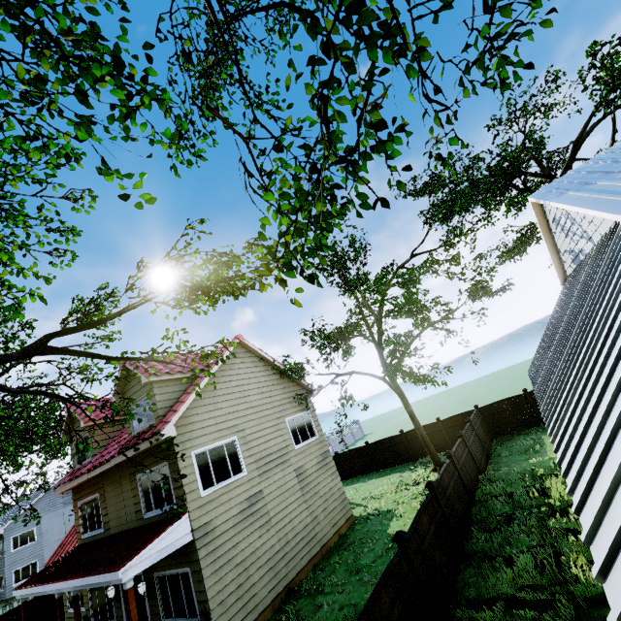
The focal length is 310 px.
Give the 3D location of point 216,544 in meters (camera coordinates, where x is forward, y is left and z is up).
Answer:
(9.43, 2.84, -7.12)

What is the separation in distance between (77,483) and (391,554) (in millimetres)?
12159

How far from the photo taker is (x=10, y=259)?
337 inches

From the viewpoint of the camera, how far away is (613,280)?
206 inches

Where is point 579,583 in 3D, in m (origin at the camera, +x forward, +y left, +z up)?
(6.34, -5.49, -5.57)

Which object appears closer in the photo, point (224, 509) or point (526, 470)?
point (224, 509)

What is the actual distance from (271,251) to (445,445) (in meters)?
20.7

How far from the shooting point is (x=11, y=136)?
5371 mm

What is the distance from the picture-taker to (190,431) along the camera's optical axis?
34.6ft

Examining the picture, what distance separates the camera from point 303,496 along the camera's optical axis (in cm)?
1297

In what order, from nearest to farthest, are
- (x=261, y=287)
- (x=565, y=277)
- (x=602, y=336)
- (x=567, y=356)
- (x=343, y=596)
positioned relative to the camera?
(x=261, y=287), (x=602, y=336), (x=567, y=356), (x=343, y=596), (x=565, y=277)

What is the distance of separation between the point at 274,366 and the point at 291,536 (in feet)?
22.7

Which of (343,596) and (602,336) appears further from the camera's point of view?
(343,596)

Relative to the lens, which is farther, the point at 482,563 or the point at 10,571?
the point at 10,571

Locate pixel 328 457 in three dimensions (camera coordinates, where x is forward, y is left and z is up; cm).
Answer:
(1541, -89, -729)

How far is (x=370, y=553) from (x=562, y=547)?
20.2 ft

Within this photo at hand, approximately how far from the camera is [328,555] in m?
12.2

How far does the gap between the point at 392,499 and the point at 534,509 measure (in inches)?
306

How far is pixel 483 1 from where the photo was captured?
291cm

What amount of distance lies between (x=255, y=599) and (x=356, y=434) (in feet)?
139

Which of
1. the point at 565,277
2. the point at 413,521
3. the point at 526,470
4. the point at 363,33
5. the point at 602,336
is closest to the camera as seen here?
the point at 363,33

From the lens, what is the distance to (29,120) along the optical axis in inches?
207

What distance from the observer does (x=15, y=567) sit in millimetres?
30875
